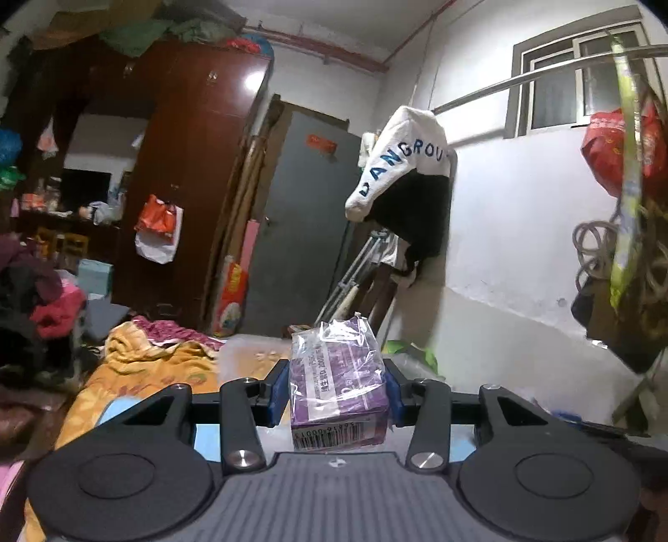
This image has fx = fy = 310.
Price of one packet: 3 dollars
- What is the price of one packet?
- One packet costs 3 dollars.
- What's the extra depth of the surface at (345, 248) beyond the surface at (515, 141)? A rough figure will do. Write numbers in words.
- one hundred eighty centimetres
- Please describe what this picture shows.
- A black gripper holds a small purple and white package wrapped in clear plastic in a cluttered room with a brown wardrobe, a grey door, piles of fabric and a jacket hanging from a rail.
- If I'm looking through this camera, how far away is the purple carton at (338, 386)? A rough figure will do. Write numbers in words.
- thirteen centimetres
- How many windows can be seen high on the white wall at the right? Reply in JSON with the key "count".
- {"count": 1}
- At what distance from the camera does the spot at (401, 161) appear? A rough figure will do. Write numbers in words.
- one hundred thirteen centimetres
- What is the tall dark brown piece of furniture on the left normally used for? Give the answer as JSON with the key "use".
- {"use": "storing clothes and other household belongings"}
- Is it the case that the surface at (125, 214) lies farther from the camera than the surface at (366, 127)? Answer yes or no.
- no
